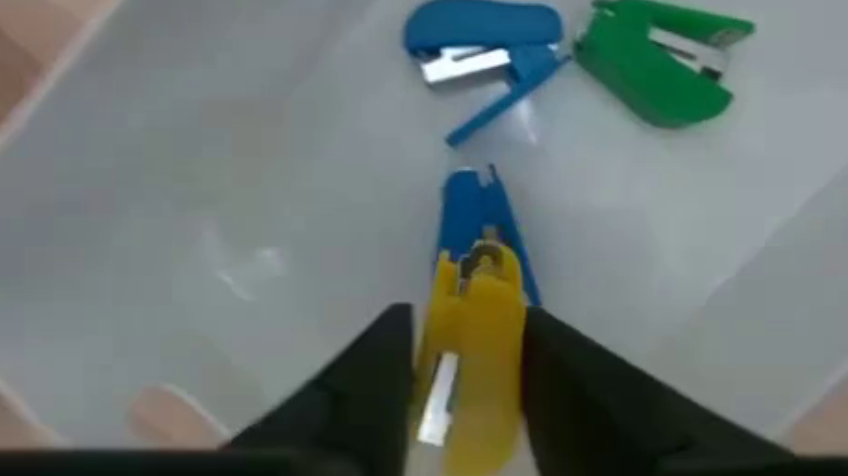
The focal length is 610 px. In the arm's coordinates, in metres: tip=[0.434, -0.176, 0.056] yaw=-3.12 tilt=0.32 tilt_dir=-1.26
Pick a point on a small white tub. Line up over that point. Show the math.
Small white tub: pixel (97, 206)
Going straight down, the gripper lands at: (470, 333)
Error right in the image ≈ -0.078 m
Error up in the image ≈ 0.023 m
Image right, in the arm's axes = (cos(yaw), sin(yaw)) = (cos(-3.12), sin(-3.12)) = (-1.000, -0.022)
Image up, in the arm's axes = (-sin(yaw), cos(yaw)) = (0.022, -1.000)
Move = error right * image right + error up * image up = -0.078 * (-1.000, -0.022) + 0.023 * (0.022, -1.000) = (0.079, -0.021) m
Target = tip + move = (0.434, -0.176) + (0.079, -0.021) = (0.513, -0.197) m
Length of the move = sqrt(0.079^2 + (-0.021)^2) = 0.082 m
Lined up already (within 0.02 m)? 0.082 >= 0.02, so no
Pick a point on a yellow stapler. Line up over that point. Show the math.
Yellow stapler: pixel (469, 362)
Going straight down, the gripper lands at: (470, 333)
Error right in the image ≈ 0.000 m
Error up in the image ≈ -0.003 m
Image right, in the arm's axes = (cos(yaw), sin(yaw)) = (cos(-3.12), sin(-3.12)) = (-1.000, -0.022)
Image up, in the arm's axes = (-sin(yaw), cos(yaw)) = (0.022, -1.000)
Move = error right * image right + error up * image up = 0.000 * (-1.000, -0.022) + (-0.003) * (0.022, -1.000) = (0.000, 0.003) m
Target = tip + move = (0.434, -0.176) + (0.000, 0.003) = (0.434, -0.173) m
Length of the move = sqrt(0.000^2 + 0.003^2) = 0.003 m
Lined up already (within 0.02 m)? 0.003 < 0.02, so yes
